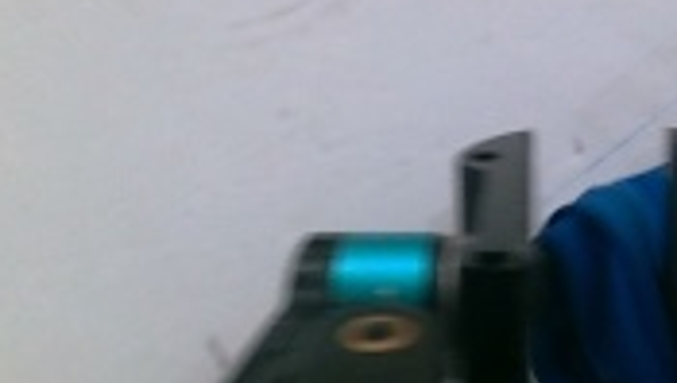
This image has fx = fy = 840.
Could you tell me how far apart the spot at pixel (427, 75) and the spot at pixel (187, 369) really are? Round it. About 6 cm.
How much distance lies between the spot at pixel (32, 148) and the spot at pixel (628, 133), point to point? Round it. About 10 cm.
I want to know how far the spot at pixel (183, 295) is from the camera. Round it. About 14 cm.
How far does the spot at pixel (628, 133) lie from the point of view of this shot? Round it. About 14 cm.
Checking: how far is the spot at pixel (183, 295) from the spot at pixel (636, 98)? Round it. About 8 cm.
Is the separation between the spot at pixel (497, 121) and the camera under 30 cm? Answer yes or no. Yes.
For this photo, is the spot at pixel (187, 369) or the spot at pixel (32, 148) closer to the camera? The spot at pixel (187, 369).
